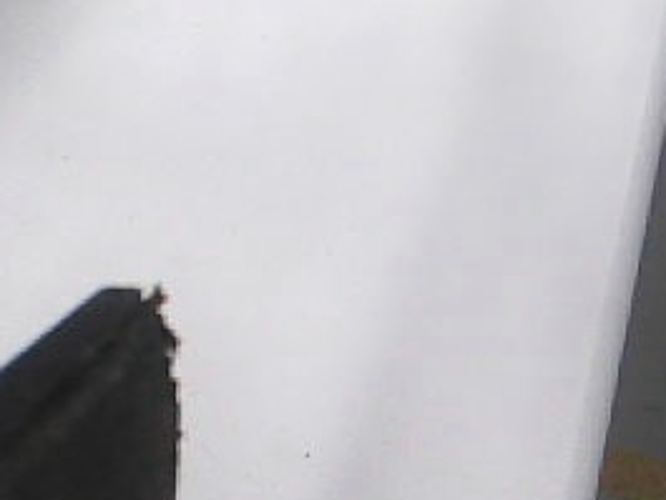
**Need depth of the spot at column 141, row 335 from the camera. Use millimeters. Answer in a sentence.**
The z-distance from the camera to the spot at column 141, row 335 is 107 millimeters.

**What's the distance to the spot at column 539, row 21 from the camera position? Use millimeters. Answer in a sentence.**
From the lens, the spot at column 539, row 21 is about 383 millimeters away.

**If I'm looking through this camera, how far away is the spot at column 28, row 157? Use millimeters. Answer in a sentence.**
Measured from the camera, the spot at column 28, row 157 is 354 millimeters away.

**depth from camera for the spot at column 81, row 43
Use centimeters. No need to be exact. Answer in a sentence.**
The camera is separated from the spot at column 81, row 43 by 37 centimeters.

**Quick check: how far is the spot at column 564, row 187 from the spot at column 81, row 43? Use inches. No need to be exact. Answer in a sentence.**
From the spot at column 564, row 187 to the spot at column 81, row 43 it is 6 inches.

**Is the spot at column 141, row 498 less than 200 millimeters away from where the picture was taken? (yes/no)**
yes

